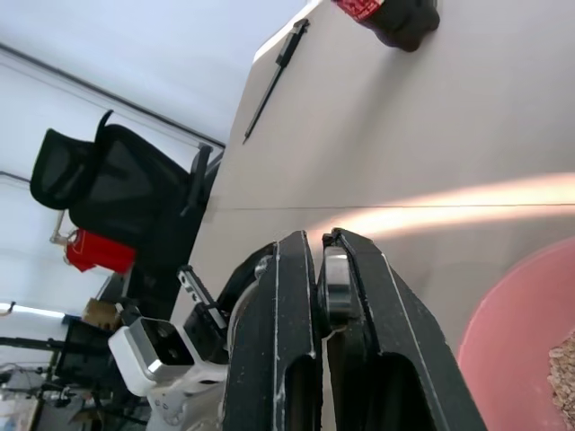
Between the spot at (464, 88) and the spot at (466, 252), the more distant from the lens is the spot at (464, 88).
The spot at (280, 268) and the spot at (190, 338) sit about 22.5cm from each other.
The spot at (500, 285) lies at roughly 16.9cm from the camera.
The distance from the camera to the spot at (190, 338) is 27.2cm.
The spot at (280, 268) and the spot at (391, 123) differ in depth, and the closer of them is the spot at (280, 268).
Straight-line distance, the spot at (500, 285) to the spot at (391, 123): 21.4cm.
